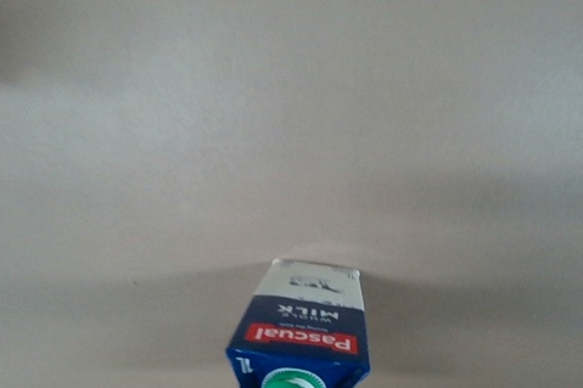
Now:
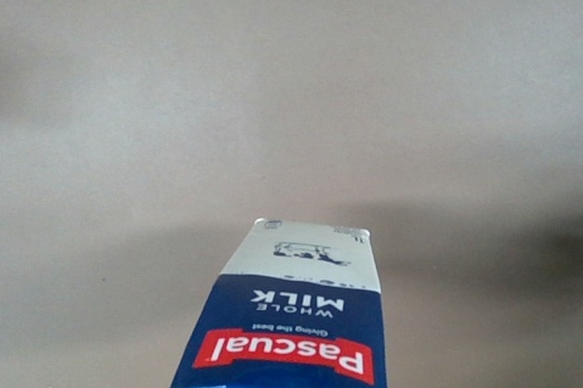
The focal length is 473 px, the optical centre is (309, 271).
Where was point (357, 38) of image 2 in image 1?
[488, 32]
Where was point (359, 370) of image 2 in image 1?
moved
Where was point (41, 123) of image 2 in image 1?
[88, 85]
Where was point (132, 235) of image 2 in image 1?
[177, 233]
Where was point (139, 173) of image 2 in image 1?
[198, 160]
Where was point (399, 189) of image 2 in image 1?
[507, 218]
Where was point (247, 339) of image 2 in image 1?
moved
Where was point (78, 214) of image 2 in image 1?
[116, 200]
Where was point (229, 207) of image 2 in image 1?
[301, 214]
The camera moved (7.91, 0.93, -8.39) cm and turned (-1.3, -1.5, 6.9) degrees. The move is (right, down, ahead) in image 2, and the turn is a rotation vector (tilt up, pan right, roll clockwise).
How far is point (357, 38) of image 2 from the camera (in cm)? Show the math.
Same point in image 1: (488, 32)
Lens distortion: small
Without the rotation = (488, 32) rotated by (1.3, 1.5, -6.9) degrees = (473, -5)
Disparity in x = 473 - 357 = 116 px
Pixels from centre = 473 - 309 = 164 px
Depth = (focal length · move right - pixels from centre · move ahead) / disparity = (473 · 7.91 - 164 · (-8.39)) / 116 = (3741.43 - (-1375.96)) / 116 = 5117.39 / 116 = 44.1 cm
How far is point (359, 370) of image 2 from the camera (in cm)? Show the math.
Same point in image 1: it moved, so can't triangulate
Depth by eye ≈ 14.4 cm
